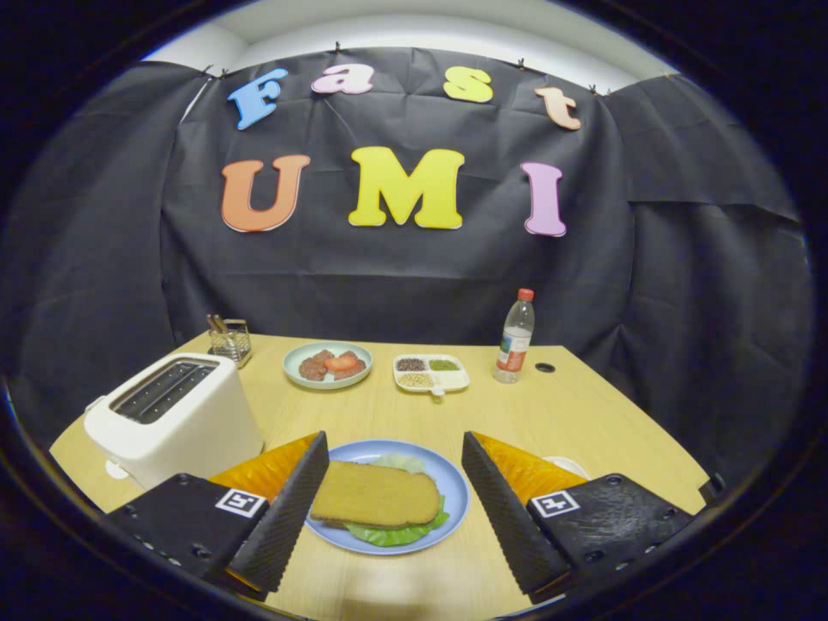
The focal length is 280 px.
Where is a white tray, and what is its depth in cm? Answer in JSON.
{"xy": [450, 380], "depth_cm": 56.4}
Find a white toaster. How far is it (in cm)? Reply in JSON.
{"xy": [201, 442], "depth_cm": 17.8}
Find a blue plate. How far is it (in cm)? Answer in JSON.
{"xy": [361, 451], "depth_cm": 33.3}
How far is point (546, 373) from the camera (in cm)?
61.2
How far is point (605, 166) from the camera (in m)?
0.690
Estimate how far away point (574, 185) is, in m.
0.742
